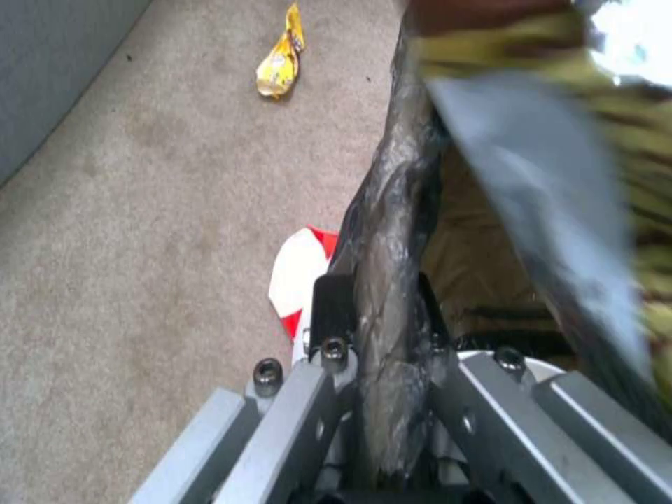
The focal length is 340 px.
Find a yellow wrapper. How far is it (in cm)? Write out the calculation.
Pixel: (278, 71)
Edges: (265, 95), (301, 26)
Size in pixels = sqrt((301 - 265)**2 + (95 - 26)**2) = 78 px
True size ~ 15.8 cm
Depth = focal length * true size / size in pixels = 340 * 15.8 / 78 = 68.9 cm
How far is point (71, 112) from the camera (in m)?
0.574
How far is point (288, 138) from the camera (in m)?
0.620
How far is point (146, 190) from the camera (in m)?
0.534
